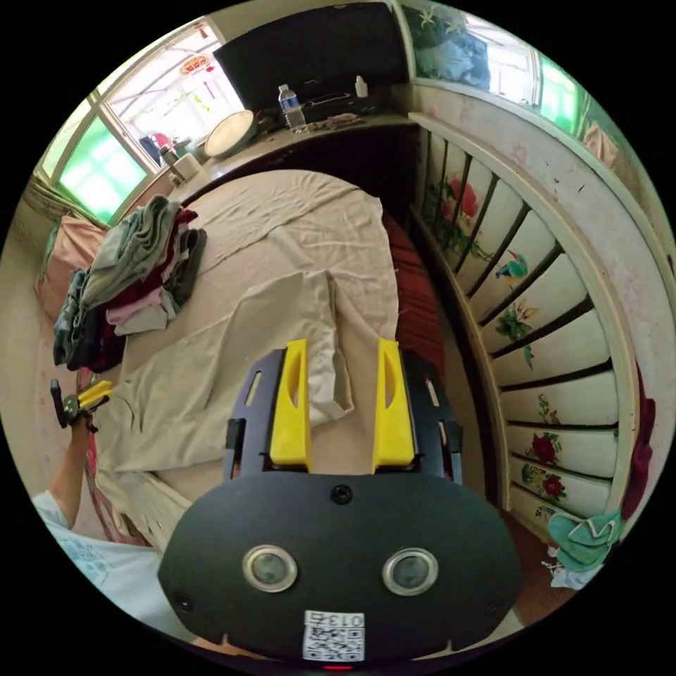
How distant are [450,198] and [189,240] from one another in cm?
88.5

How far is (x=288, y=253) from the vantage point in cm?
34.7

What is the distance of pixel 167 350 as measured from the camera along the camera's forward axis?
1.173 ft

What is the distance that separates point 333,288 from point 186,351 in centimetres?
33.4

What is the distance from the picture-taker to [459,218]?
57.2 cm

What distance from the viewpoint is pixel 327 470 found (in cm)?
23.3

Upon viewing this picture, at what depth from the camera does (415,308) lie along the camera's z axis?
0.275 meters

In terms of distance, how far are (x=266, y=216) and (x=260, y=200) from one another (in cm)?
10.5

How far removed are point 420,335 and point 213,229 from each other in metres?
0.609

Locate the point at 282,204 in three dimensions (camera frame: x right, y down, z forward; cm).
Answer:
(-14.4, -34.7, 40.9)

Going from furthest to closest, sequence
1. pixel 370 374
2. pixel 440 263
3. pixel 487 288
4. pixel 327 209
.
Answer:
pixel 440 263 → pixel 487 288 → pixel 327 209 → pixel 370 374

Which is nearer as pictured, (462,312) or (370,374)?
(370,374)

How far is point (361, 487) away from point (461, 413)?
1.103 meters

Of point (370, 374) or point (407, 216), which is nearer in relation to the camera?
point (370, 374)

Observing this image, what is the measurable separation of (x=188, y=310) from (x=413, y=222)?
1.142 m

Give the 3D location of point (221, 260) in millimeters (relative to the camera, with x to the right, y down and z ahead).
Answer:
(-278, -197, 392)

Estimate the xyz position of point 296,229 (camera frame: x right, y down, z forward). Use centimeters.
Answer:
(-9.1, -23.7, 36.6)

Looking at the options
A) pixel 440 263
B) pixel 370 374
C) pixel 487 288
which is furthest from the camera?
pixel 440 263

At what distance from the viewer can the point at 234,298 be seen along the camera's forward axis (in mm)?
347

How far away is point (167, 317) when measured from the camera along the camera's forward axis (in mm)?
371

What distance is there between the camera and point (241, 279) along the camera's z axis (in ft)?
1.174

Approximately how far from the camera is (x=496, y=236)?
1.404ft
